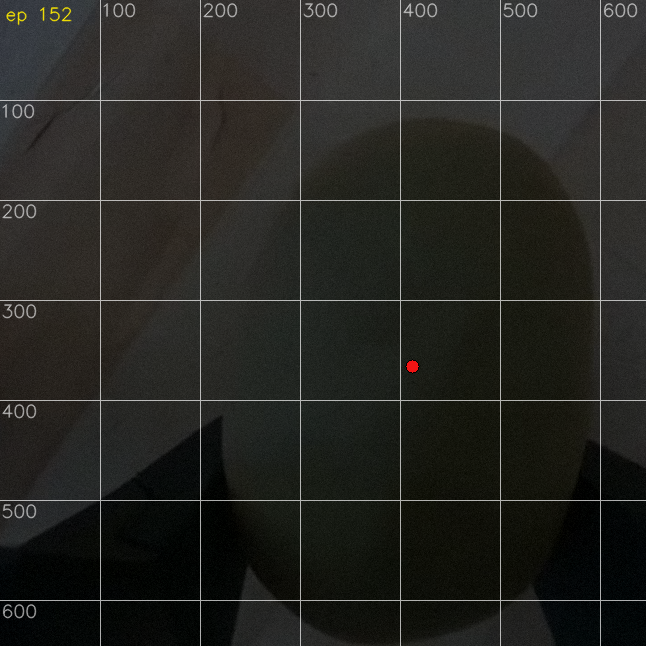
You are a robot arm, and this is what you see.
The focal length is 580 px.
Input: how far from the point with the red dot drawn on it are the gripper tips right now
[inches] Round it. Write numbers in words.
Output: Two inches.
